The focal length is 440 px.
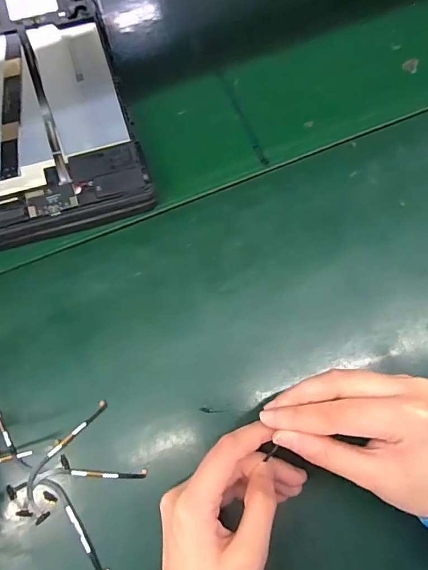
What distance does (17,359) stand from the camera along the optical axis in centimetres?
31.8

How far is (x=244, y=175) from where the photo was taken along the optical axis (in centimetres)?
37.2

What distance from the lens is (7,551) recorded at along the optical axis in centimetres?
28.3

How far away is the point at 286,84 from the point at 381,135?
9.9 centimetres

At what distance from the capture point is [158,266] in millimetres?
343

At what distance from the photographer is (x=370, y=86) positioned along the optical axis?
414mm

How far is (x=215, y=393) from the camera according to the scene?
12.70 inches

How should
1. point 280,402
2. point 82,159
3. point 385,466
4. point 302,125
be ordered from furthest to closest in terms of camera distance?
1. point 302,125
2. point 82,159
3. point 280,402
4. point 385,466

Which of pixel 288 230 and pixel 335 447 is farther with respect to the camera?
pixel 288 230

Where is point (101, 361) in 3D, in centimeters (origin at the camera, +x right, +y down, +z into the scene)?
(-8.2, 5.6, 32.1)

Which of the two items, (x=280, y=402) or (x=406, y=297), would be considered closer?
(x=280, y=402)

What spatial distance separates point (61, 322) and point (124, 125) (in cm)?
16.5

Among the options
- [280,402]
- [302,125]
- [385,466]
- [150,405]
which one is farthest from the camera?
[302,125]

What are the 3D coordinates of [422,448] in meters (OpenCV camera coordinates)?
(0.108, 0.085, 0.227)

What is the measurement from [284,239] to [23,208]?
0.20 meters

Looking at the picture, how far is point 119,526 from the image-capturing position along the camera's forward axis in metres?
0.29

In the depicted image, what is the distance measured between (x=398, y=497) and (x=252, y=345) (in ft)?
0.46

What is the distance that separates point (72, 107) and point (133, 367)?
0.714 ft

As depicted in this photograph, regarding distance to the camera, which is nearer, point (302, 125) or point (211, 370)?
point (211, 370)

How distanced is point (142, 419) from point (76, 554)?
9.4cm

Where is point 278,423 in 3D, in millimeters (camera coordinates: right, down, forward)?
(37, 79, 250)

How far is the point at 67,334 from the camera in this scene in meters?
0.32

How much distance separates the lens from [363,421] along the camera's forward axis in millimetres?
233
